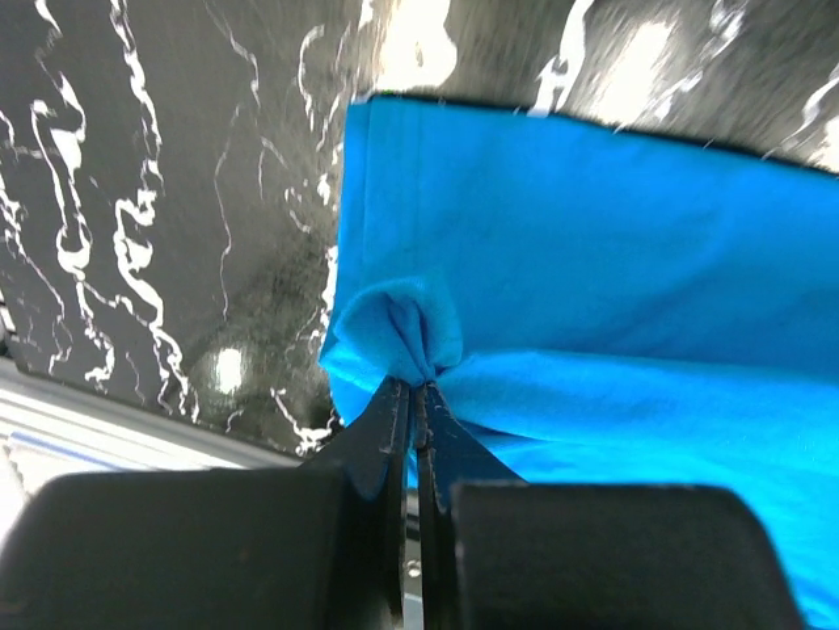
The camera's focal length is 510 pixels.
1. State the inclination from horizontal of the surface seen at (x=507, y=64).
0 degrees
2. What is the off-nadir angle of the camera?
39 degrees
